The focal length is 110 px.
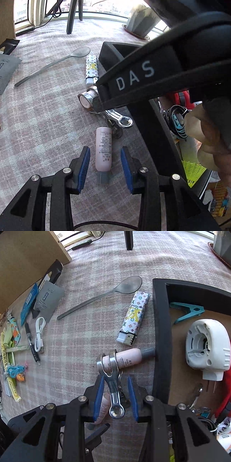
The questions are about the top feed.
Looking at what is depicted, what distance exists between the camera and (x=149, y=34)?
0.473 m

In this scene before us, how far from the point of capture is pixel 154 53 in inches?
1.26

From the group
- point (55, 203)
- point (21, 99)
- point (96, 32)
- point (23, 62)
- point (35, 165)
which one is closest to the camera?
point (55, 203)

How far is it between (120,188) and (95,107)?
11.4 centimetres

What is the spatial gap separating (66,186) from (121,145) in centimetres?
10.4

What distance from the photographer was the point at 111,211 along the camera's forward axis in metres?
0.106

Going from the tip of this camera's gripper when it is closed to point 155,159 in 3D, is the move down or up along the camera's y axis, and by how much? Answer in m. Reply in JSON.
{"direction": "down", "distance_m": 0.029}

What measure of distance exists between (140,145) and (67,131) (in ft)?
0.363

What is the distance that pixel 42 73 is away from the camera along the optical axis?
14.7 centimetres

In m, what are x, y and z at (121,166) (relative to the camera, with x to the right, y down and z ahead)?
(0.010, 0.071, 0.140)

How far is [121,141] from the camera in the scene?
0.155 m

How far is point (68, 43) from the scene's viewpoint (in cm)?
20.0

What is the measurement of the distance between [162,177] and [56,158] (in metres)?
0.117

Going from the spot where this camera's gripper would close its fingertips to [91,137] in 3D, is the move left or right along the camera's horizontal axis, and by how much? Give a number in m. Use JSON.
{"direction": "left", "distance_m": 0.020}

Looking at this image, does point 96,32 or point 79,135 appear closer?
point 79,135

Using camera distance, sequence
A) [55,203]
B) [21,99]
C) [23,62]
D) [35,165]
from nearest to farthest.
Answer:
[55,203] → [35,165] → [21,99] → [23,62]

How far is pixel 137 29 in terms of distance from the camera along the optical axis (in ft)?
1.060

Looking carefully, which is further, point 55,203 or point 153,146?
point 153,146

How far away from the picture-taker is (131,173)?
0.073m

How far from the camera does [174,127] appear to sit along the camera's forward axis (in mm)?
154

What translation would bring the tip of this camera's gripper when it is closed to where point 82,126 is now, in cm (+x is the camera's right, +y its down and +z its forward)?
(-3.2, -2.6, 1.4)

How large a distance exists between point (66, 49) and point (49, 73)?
81 mm

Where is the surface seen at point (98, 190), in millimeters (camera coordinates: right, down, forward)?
(-20, 97, 115)

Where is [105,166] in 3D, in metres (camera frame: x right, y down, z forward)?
(-0.011, 0.059, 0.117)

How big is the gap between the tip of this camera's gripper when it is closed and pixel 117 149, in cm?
2.6

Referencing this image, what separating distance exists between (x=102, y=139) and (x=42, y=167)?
0.086m

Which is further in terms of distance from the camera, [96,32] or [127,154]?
[96,32]
